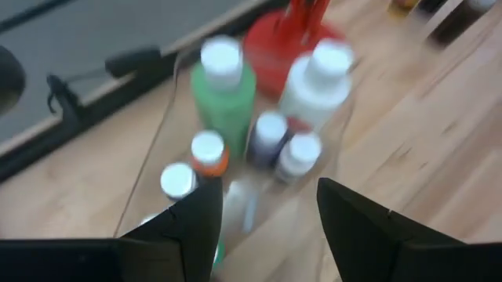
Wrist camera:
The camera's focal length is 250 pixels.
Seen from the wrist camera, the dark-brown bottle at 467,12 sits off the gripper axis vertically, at 107 mm up.
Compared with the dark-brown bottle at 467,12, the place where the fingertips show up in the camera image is lower.
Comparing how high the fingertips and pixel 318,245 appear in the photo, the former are higher.
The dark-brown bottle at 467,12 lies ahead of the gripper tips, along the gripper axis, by 293 mm.
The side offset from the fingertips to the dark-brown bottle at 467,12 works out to 287 mm to the right.
